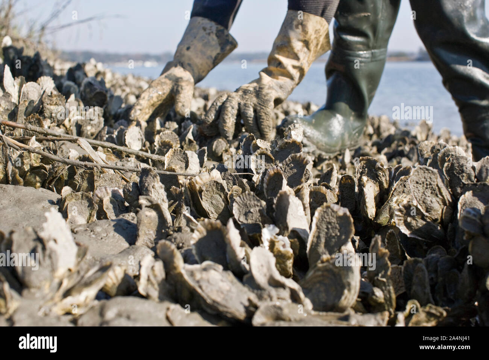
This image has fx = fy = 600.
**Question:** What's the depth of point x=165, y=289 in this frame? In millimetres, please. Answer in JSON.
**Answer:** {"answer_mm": 678}

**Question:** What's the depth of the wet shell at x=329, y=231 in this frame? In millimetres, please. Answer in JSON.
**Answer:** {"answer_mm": 727}

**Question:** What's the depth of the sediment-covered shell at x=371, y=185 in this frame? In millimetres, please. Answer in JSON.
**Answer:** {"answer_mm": 846}

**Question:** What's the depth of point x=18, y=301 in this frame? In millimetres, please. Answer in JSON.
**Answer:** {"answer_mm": 635}

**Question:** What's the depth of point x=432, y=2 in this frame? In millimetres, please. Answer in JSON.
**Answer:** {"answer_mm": 1173}

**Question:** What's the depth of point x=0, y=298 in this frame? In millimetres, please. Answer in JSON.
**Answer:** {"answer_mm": 629}

